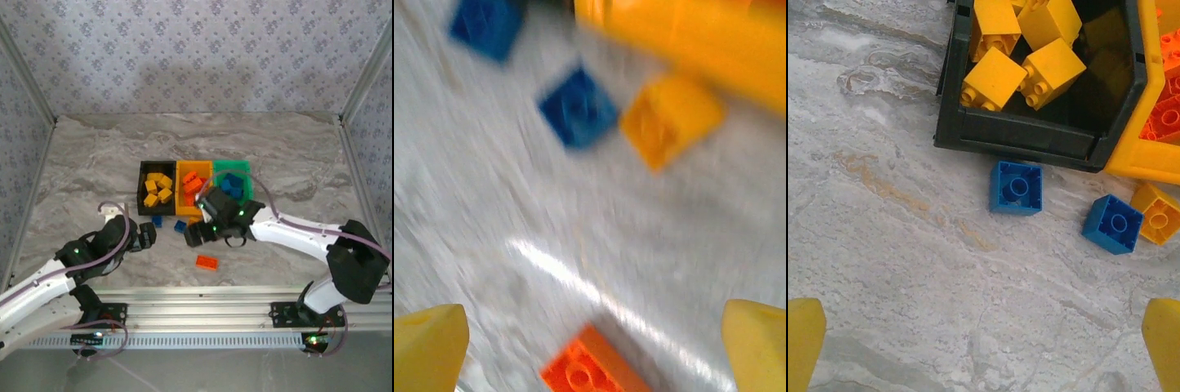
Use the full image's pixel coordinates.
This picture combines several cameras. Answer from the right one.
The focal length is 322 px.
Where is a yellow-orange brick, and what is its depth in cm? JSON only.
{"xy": [1159, 214], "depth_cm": 23.8}
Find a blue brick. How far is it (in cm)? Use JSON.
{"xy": [1015, 188], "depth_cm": 22.4}
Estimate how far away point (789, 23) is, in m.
0.228
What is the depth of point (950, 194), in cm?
22.4
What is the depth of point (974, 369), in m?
0.198
